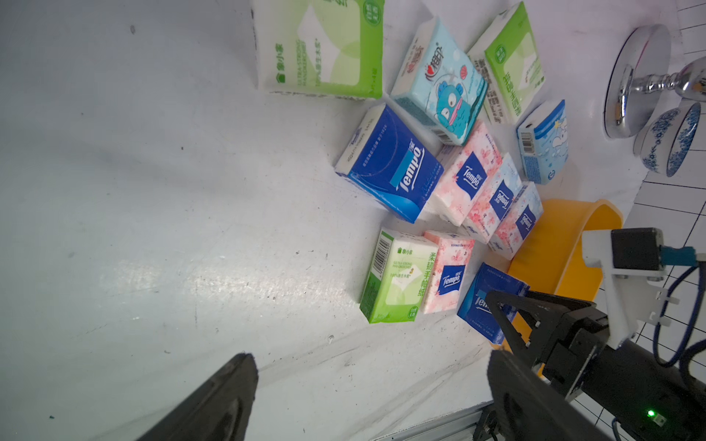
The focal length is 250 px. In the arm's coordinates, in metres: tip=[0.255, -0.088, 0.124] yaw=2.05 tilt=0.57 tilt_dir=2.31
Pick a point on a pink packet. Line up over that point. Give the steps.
Pink packet: pixel (454, 244)
Going straight down, the gripper lands at: (283, 251)
Offset right in the picture ≈ 0.146 m
Offset up in the picture ≈ -0.016 m (as if seen from straight overhead; perspective puts the point's pixel above the landing spot)
Picture right, in the arm's axes = (cos(yaw), sin(yaw)) = (cos(2.05), sin(2.05)) = (-0.461, 0.887)
Picture up, in the arm's axes = (-sin(yaw), cos(yaw)) = (-0.887, -0.461)
Move = offset right * picture right + offset up * picture up = 0.146 * (-0.461, 0.887) + (-0.016) * (-0.887, -0.461) = (-0.053, 0.137) m
New position = tip + move = (0.255, -0.088) + (-0.053, 0.137) = (0.202, 0.049) m
Length of the move = sqrt((-0.053)^2 + 0.137^2) = 0.147 m
Lined up to begin with (within 0.02 m)? 0.147 >= 0.02, so no
